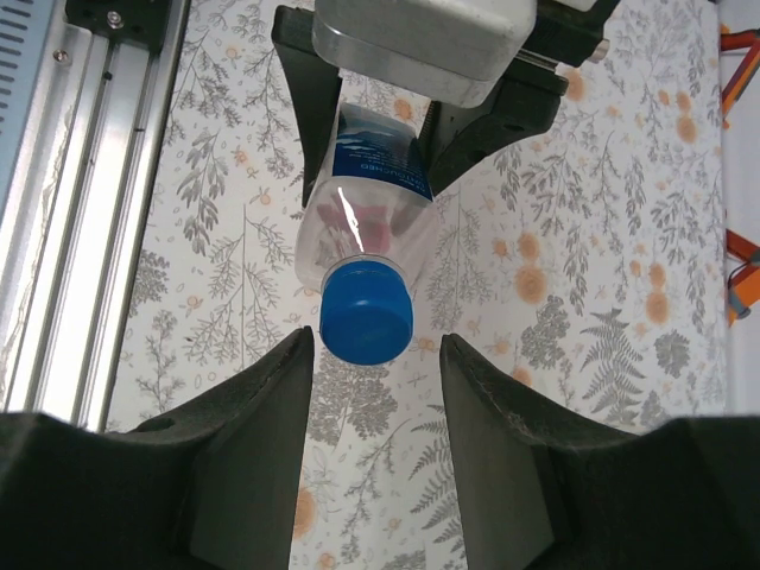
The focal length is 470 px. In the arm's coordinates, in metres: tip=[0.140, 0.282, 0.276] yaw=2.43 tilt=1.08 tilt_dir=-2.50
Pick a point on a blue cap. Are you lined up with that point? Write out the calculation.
Blue cap: pixel (365, 320)
Going straight down, the gripper lands at: (376, 343)
Error right in the image ≈ -0.005 m
Error up in the image ≈ 0.007 m
Image right, in the arm's axes = (cos(yaw), sin(yaw)) = (cos(2.43), sin(2.43)) = (-0.757, 0.653)
Image up, in the arm's axes = (-sin(yaw), cos(yaw)) = (-0.653, -0.757)
Move = error right × image right + error up × image up = -0.005 × (-0.757, 0.653) + 0.007 × (-0.653, -0.757) = (-0.001, -0.009) m
Target = tip + move = (0.140, 0.282) + (-0.001, -0.009) = (0.139, 0.273) m
Length of the move = √((-0.001)² + (-0.009)²) = 0.009 m
Lined up (within 0.02 m)? 0.009 < 0.02, so yes
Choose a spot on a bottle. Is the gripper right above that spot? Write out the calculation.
Bottle: pixel (365, 244)
Going straight down, the gripper lands at: (376, 343)
Error right in the image ≈ 0.000 m
Error up in the image ≈ 0.035 m
Image right, in the arm's axes = (cos(yaw), sin(yaw)) = (cos(2.43), sin(2.43)) = (-0.757, 0.653)
Image up, in the arm's axes = (-sin(yaw), cos(yaw)) = (-0.653, -0.757)
Move = error right × image right + error up × image up = 0.000 × (-0.757, 0.653) + 0.035 × (-0.653, -0.757) = (-0.023, -0.026) m
Target = tip + move = (0.140, 0.282) + (-0.023, -0.026) = (0.117, 0.256) m
Length of the move = √((-0.023)² + (-0.026)²) = 0.035 m
Lined up (within 0.02 m)? 0.035 ≥ 0.02, so no
